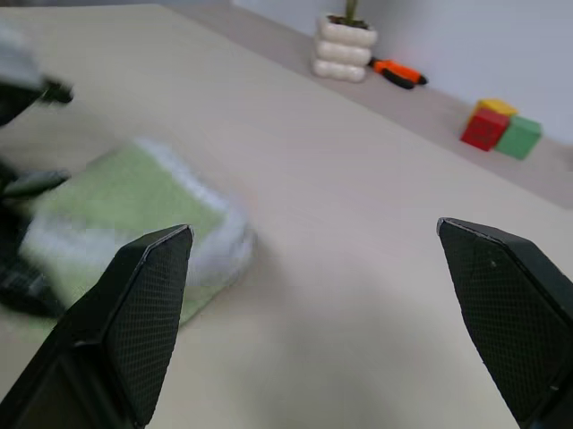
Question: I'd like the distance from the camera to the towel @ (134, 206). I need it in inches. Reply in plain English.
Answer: From where the picture was taken, the towel @ (134, 206) is about 7.9 inches away.

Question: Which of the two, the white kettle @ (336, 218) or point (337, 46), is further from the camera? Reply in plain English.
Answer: I'd need a view that shows the white kettle, and this one doesn't.

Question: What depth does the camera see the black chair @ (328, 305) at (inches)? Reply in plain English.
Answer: I can't tell, because I don't see any black chair.

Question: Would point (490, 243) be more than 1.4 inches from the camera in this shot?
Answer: yes

